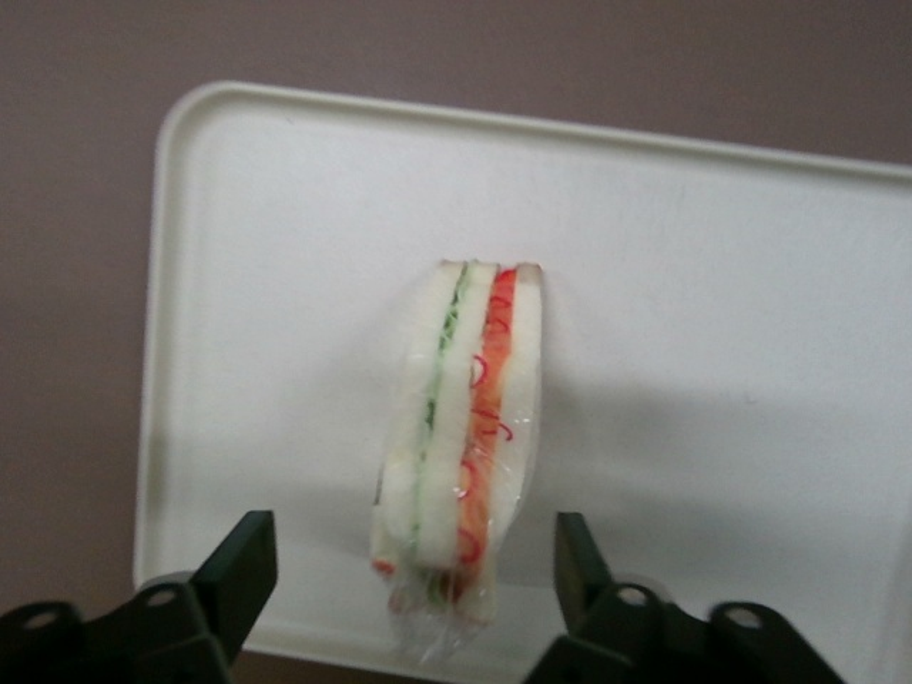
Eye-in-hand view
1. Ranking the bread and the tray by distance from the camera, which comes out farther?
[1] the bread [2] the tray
2
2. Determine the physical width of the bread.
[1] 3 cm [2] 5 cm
2
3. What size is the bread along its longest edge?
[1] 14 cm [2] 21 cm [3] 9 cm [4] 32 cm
1
